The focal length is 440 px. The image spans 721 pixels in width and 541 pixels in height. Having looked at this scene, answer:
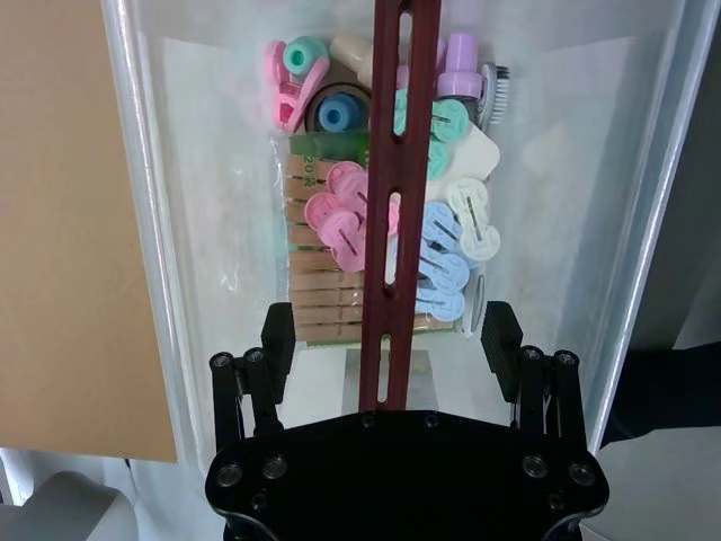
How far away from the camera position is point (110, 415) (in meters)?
0.455

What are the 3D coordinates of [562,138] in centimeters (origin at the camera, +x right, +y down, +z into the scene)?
(13.6, -8.9, 29.4)

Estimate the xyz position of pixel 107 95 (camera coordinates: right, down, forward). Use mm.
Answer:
(-192, -135, 335)

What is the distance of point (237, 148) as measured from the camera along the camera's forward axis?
29.9cm

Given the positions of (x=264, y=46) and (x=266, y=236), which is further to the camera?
(x=266, y=236)

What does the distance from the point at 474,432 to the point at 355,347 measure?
0.220 meters

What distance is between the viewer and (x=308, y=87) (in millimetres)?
271

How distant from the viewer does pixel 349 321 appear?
325mm

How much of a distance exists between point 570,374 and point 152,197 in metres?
0.167

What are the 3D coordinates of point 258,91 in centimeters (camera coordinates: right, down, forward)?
(-6.5, -11.7, 28.8)

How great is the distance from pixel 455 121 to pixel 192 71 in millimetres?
175

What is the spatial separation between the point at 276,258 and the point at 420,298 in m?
0.116

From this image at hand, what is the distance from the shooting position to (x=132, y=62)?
0.155 m

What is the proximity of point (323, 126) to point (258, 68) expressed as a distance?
0.058 metres

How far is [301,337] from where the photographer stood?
0.327m

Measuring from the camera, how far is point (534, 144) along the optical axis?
0.298 metres

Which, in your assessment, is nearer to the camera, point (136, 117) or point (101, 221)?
point (136, 117)

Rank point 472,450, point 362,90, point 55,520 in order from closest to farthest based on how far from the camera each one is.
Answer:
point 472,450 < point 362,90 < point 55,520

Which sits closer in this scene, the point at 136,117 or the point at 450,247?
the point at 136,117

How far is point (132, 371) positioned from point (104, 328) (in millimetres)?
51

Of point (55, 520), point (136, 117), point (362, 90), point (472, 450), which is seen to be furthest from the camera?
point (55, 520)

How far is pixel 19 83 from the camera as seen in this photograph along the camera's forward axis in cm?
33.4

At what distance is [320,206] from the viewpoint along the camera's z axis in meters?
0.288
